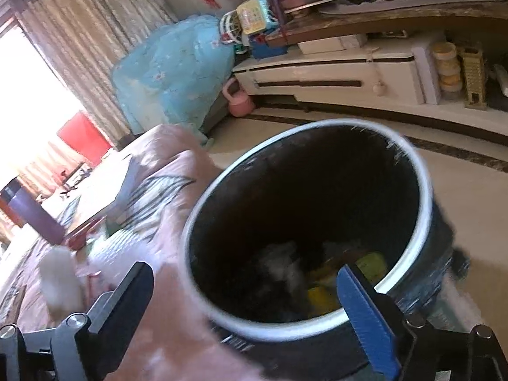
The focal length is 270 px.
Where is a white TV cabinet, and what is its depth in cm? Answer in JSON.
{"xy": [348, 79], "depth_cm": 90.6}
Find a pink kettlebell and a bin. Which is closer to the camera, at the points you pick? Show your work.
Pink kettlebell: pixel (240, 101), depth ≈ 154.9 cm
Bin: pixel (308, 225), depth ≈ 28.6 cm
Depths: 28.6 < 154.9
Closer: bin
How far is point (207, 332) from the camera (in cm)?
17.4
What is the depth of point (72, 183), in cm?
279.0
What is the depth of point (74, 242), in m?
0.41
